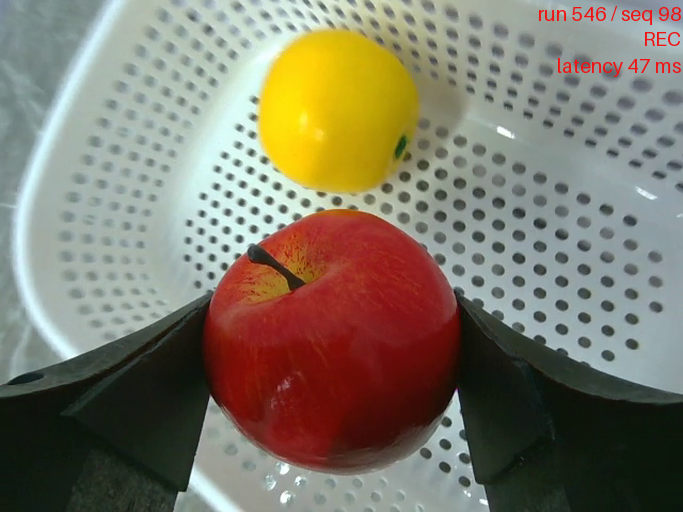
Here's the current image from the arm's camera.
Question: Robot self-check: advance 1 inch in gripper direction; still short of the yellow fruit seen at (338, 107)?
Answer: Yes.

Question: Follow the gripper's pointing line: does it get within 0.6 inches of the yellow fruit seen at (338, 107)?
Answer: No.

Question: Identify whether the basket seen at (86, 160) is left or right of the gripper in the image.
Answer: Left.

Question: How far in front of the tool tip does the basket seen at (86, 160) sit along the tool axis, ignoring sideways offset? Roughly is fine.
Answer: 4 inches.

